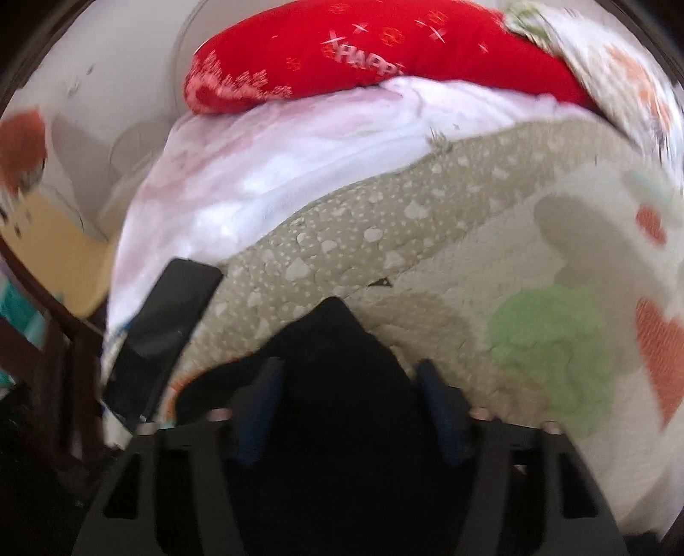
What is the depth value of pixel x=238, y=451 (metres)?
~0.063 m.
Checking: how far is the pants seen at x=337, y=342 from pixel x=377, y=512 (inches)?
~3.4 in.
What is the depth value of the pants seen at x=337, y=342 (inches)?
~5.4 in.
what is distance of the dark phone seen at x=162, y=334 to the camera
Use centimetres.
~17.4 cm.
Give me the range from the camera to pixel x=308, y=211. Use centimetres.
~20.9 cm.
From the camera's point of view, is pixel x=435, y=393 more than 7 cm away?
Yes.
